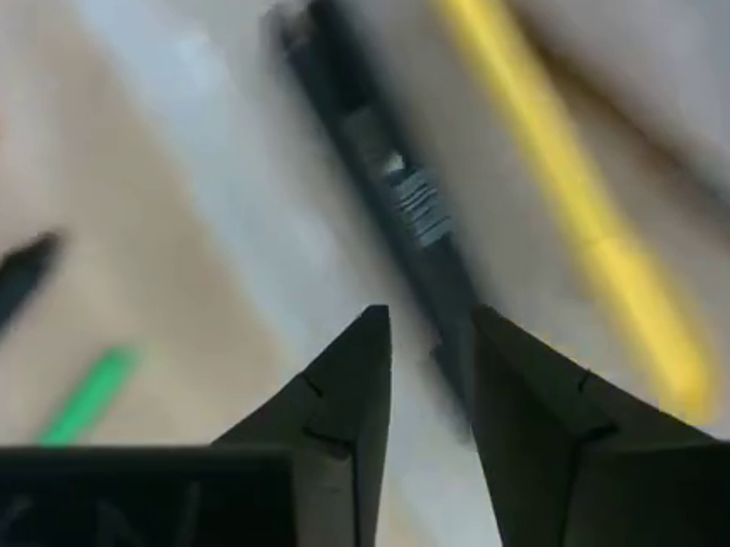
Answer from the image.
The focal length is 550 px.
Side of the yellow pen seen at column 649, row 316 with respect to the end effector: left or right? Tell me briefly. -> The yellow pen seen at column 649, row 316? right.
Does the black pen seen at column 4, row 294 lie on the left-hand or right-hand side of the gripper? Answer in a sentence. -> The answer is left.
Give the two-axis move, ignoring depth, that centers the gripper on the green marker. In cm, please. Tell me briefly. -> 10.2 cm to the left and 4.8 cm down, roughly.
